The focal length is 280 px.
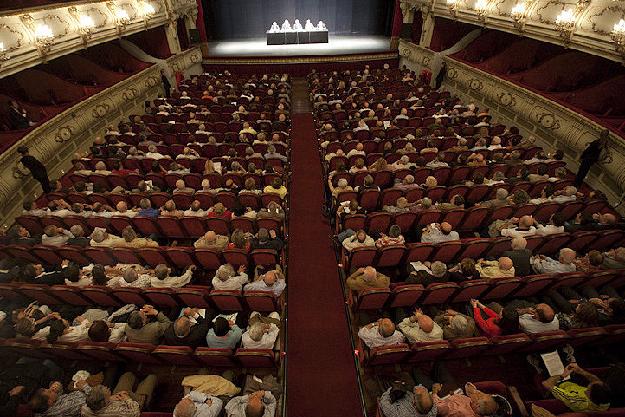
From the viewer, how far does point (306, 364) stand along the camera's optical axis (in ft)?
10.0

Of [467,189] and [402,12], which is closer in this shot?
[467,189]

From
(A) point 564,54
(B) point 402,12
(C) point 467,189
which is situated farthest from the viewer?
(B) point 402,12

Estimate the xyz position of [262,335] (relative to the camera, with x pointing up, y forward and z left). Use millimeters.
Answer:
(-1216, 2692, 484)

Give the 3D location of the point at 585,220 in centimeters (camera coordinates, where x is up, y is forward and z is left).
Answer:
(-17, 407, -373)

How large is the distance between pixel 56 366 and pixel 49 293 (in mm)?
816

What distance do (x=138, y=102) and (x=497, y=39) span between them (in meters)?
13.3

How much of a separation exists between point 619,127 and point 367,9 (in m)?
14.8

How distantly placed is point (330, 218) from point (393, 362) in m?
2.41

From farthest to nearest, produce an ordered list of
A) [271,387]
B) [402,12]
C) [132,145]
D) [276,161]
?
1. [402,12]
2. [132,145]
3. [276,161]
4. [271,387]

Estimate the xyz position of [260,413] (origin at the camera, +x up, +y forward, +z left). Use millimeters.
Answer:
(-1532, 2113, 392)

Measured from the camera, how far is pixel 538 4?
23.9 feet

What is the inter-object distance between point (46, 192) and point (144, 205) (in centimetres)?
301

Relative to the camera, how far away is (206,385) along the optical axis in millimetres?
2404

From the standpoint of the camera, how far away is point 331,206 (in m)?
4.90

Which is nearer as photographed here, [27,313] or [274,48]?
[27,313]

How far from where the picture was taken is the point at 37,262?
3662 mm

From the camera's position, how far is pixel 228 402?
7.41 ft

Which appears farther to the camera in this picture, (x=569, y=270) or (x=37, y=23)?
(x=37, y=23)

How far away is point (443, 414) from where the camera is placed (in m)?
2.33

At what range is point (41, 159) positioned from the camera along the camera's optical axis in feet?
18.8

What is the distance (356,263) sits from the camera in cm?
367

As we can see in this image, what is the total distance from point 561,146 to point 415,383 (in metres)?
6.90
